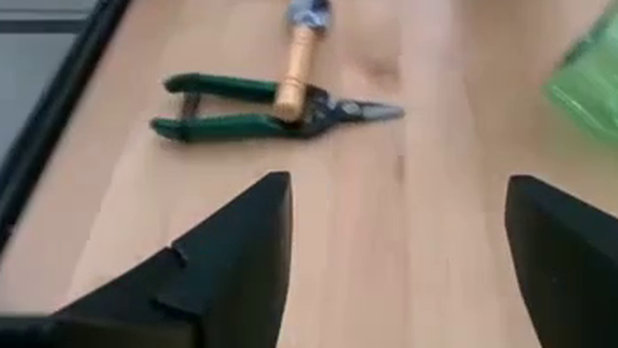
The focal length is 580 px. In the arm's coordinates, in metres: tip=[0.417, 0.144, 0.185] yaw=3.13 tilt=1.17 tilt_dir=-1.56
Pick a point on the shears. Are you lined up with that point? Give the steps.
Shears: at (258, 112)
Spot straight below the gripper: below the picture
Error right in the picture ≈ -0.087 m
Error up in the picture ≈ 0.219 m
Picture right, in the arm's axes = (cos(yaw), sin(yaw)) = (cos(3.13), sin(3.13)) = (-1.000, 0.012)
Picture up, in the arm's axes = (-sin(yaw), cos(yaw)) = (-0.012, -1.000)
Move = error right * picture right + error up * picture up = -0.087 * (-1.000, 0.012) + 0.219 * (-0.012, -1.000) = (0.084, -0.220) m
Target = tip + move = (0.417, 0.144) + (0.084, -0.220) = (0.501, -0.076) m
Length of the move = sqrt(0.084^2 + (-0.220)^2) = 0.235 m
Lined up (within 0.02 m)? 0.235 >= 0.02, so no
